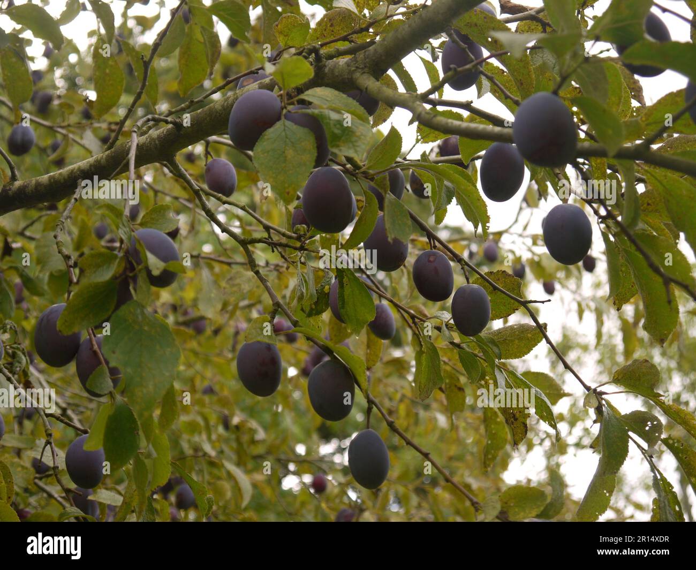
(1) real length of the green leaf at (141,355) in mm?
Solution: 60 mm
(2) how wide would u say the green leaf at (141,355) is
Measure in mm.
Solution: 37 mm
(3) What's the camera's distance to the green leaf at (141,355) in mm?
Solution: 518 mm
